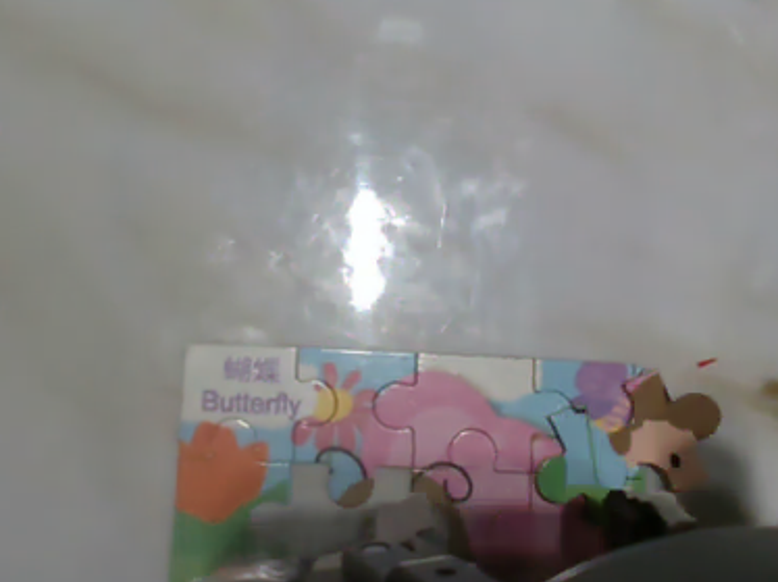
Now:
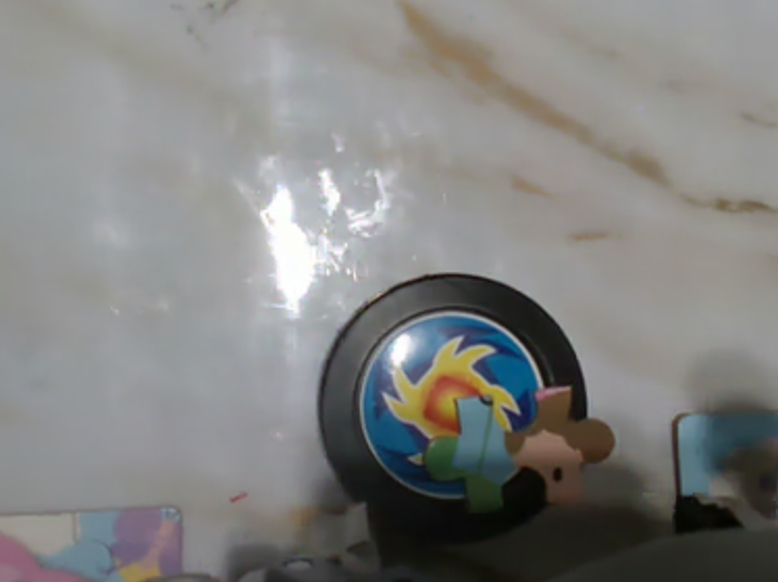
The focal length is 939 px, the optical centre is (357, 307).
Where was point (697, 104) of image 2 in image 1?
out of view
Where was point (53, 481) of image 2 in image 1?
[509, 324]
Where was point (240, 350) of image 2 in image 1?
[717, 201]
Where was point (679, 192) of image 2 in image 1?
out of view
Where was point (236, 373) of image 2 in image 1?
[711, 225]
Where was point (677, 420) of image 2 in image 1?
out of view
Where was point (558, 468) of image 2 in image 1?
out of view
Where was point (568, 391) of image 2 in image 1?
out of view
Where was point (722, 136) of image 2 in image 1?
out of view
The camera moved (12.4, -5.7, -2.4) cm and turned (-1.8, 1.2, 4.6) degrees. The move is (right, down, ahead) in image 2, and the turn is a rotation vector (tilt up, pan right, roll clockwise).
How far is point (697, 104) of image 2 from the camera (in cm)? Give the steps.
In image 1: out of view, so can't triangulate
Estimated depth ≈ 28.9 cm
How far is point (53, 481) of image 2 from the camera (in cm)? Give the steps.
In image 1: (509, 324)
Lens distortion: small
With the camera's turn undone = (509, 324) rotated by (1.8, -1.2, -4.6) degrees = (489, 283)
Disparity in x = 489 − 53 = 436 px
Pixels from centre = 489 − 357 = 132 px
Depth = (focal length × move right − pixels from centre × move ahead) / disparity = (939 × 12.4 − 132 × (-2.4)) / 436 = (11643.6 − (-316.8)) / 436 = 11960.4 / 436 = 27.4 cm
